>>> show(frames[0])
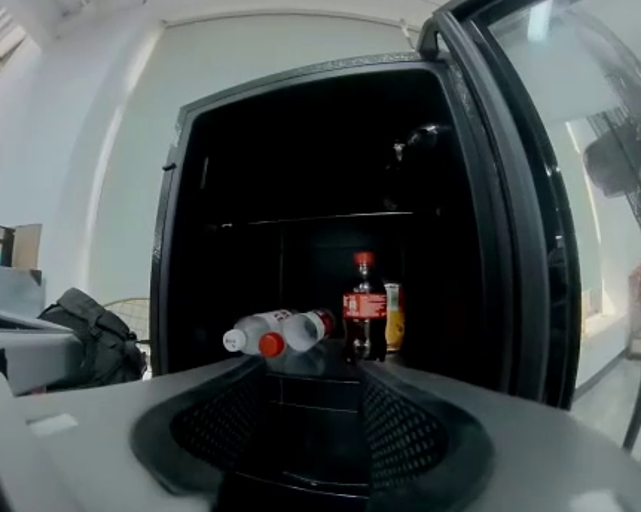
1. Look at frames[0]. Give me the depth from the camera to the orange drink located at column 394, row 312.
around 34.2cm
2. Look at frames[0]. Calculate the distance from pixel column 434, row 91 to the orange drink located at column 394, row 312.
around 31.0cm
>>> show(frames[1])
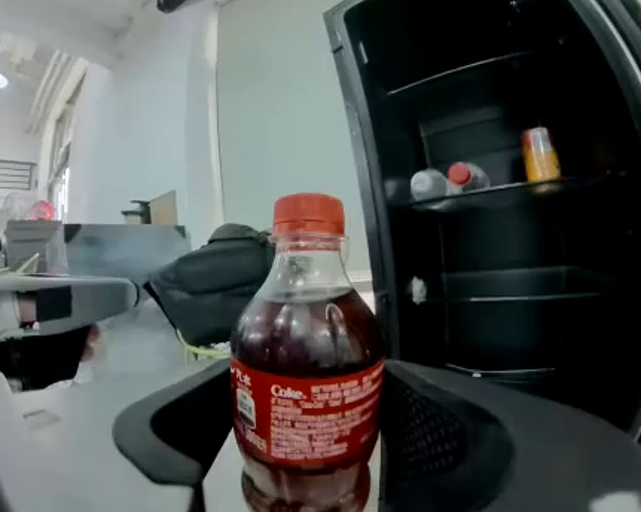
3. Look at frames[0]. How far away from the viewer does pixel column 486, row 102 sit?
around 15.9cm
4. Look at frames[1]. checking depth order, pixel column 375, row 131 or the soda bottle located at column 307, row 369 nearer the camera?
the soda bottle located at column 307, row 369
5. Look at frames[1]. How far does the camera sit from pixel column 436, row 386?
around 6.2cm
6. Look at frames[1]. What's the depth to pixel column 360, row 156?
around 28.8cm
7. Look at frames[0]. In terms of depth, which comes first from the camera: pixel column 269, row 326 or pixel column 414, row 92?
pixel column 414, row 92
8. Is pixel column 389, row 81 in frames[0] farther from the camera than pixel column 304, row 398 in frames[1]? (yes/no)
yes
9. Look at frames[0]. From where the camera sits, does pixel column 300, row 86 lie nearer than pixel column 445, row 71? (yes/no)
no
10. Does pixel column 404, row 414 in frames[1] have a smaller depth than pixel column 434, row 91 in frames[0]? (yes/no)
yes
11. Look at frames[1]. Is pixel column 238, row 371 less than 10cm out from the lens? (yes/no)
yes
